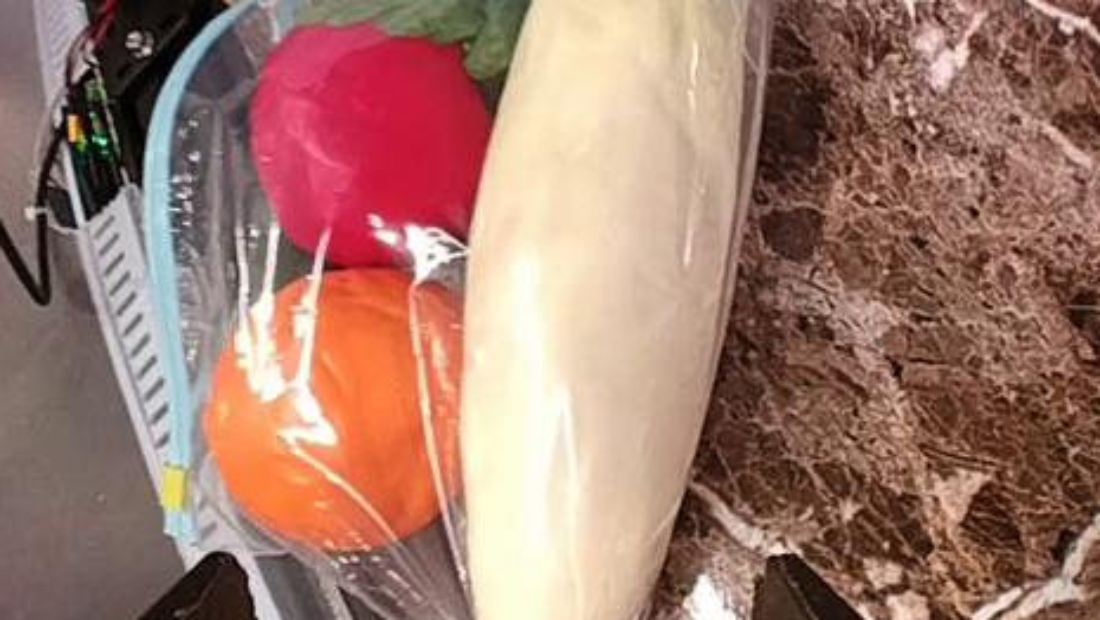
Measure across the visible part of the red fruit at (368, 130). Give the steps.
Actual size ~ 6.2 cm
Opposite edges: (340, 265), (388, 35)
Size in pixels = sqrt((388 - 340)**2 + (265 - 35)**2) = 235 px
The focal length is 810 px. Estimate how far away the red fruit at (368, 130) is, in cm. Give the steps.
Distance from the camera = focal length * actual size / size in pixels = 810 * 6.2 / 235 = 21.4 cm
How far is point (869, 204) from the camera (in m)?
0.20
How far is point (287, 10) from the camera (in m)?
0.24
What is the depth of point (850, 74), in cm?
21.6
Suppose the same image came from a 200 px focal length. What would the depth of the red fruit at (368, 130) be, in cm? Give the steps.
Distance from the camera = focal length * actual size / size in pixels = 200 * 6.2 / 235 = 5.3 cm
